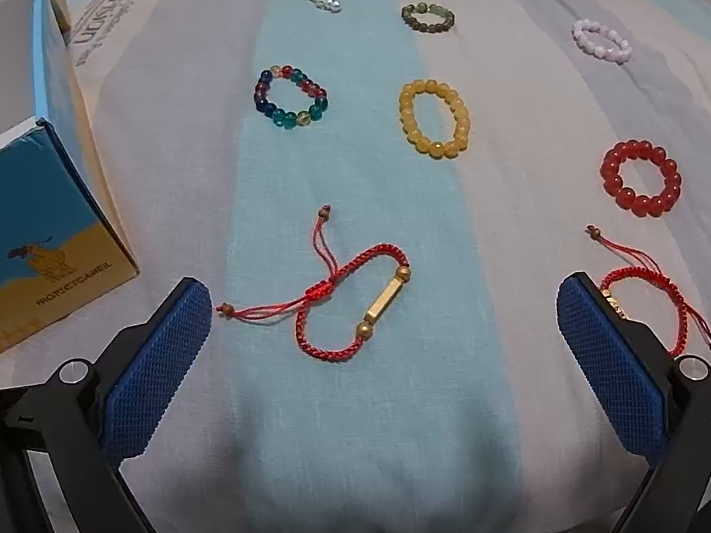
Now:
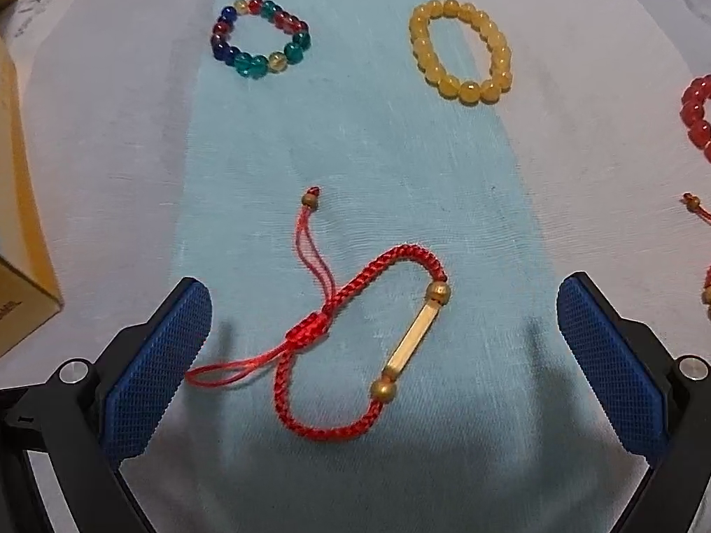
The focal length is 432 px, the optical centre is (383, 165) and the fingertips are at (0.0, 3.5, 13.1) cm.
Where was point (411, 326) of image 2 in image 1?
[384, 291]
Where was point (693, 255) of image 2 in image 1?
[591, 269]
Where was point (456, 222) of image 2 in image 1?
[416, 234]
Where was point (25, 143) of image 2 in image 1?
[99, 156]
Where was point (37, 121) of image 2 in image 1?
[110, 141]
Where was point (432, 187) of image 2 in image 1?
[402, 211]
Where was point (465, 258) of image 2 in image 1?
[421, 257]
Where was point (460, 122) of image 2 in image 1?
[427, 170]
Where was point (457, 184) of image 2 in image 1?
[420, 210]
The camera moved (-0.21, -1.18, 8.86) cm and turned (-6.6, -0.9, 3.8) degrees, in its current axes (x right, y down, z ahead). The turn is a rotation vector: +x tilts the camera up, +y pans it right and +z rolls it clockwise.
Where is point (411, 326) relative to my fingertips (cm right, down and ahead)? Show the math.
Match in image 1: (384, 291)
Lens distortion: small
With the camera's turn undone = (384, 291) rotated by (6.6, 0.9, -3.8) degrees = (397, 238)
Disparity in y = 238 − 326 = -88 px
Pixels from centre = 238 − 165 = 73 px
Depth = (focal length × move down − pixels from centre × move ahead) / disparity = (432 × (-1.18) − 73 × 8.86) / (-88) = (-509.76 − 646.78) / (-88) = -1156.54 / (-88) = 13.1 cm
Right of the camera ≈ 0.9 cm
Down from the camera ≈ 5.2 cm
Offset = (right, down, depth) − fingertips = (0.9, 5.2, 13.1) − (0.0, 3.5, 13.1) = (0.9, 1.7, 0.0) cm
Between the fingers? maybe
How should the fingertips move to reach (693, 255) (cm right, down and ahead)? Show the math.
Match in image 1: (591, 269)
Lens distortion: too large to triangulate
Estimated depth ≈ 14.8 cm
Right of the camera ≈ 13.4 cm
Down from the camera ≈ 3.9 cm
Offset = (right, down, depth) − fingertips = (13.4, 3.9, 14.8) − (0.0, 3.5, 13.1) = (13.4, 0.4, 1.7) cm
Between the fingers? no
